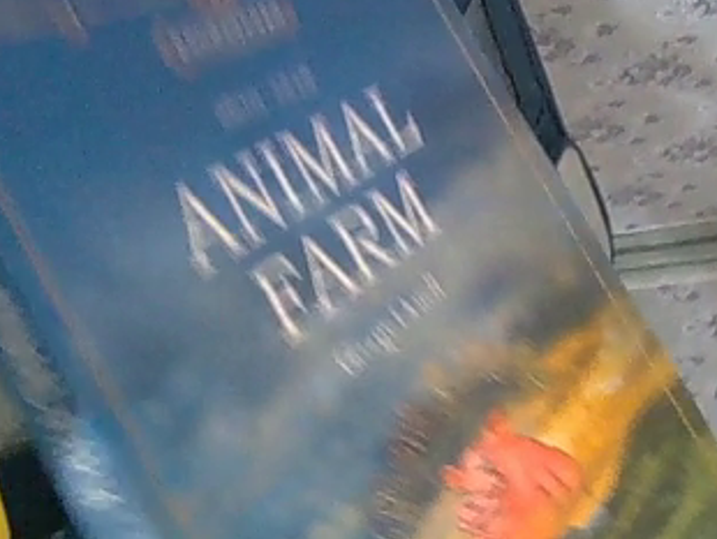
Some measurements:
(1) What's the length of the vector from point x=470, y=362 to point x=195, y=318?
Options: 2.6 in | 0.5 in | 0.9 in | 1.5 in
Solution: 2.6 in
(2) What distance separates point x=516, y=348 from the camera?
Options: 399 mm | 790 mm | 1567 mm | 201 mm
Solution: 201 mm
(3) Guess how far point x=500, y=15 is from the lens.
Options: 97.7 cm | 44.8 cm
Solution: 44.8 cm
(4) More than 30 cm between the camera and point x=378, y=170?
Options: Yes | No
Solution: No
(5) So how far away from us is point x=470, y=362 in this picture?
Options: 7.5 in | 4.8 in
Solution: 7.5 in
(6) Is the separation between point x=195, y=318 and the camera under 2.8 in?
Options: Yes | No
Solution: No
